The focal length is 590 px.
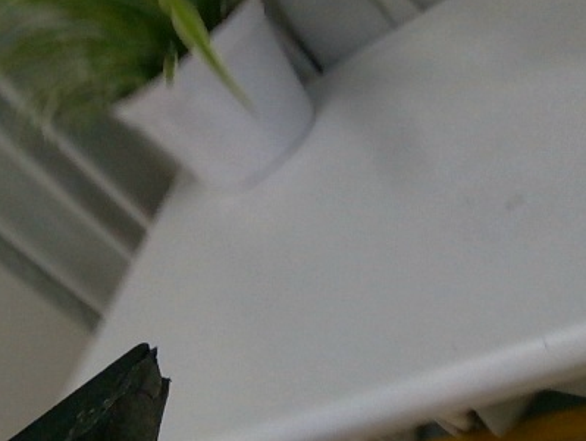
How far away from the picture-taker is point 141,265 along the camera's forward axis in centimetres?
63.0

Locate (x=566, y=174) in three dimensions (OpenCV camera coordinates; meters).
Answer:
(0.154, -0.026, 0.321)

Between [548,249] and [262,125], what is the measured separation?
12.98 inches

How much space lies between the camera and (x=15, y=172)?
2.540 feet

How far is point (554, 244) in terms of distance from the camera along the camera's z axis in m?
0.289

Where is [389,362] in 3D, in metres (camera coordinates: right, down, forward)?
(0.051, 0.075, 0.303)

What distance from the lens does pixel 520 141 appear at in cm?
36.9

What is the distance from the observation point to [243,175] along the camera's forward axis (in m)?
0.585

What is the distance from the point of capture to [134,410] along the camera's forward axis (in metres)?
0.089

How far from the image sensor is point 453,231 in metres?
0.348

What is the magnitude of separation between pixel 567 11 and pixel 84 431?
0.486 metres

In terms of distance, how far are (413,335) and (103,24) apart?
0.368m

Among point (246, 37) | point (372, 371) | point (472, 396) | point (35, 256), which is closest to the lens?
point (472, 396)

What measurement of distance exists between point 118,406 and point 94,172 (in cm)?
69.7

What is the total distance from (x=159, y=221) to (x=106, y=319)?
0.141m

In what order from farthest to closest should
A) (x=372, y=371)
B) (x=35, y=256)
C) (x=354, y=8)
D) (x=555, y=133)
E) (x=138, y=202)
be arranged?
(x=35, y=256) → (x=138, y=202) → (x=354, y=8) → (x=555, y=133) → (x=372, y=371)

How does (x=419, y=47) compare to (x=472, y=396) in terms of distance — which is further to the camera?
(x=419, y=47)

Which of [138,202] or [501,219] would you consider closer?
[501,219]

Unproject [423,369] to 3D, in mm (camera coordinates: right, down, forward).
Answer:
(65, 74, 285)

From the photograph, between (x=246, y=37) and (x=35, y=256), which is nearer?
(x=246, y=37)

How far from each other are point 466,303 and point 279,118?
322 millimetres

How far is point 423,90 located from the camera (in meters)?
0.506

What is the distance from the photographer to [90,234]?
32.85 inches
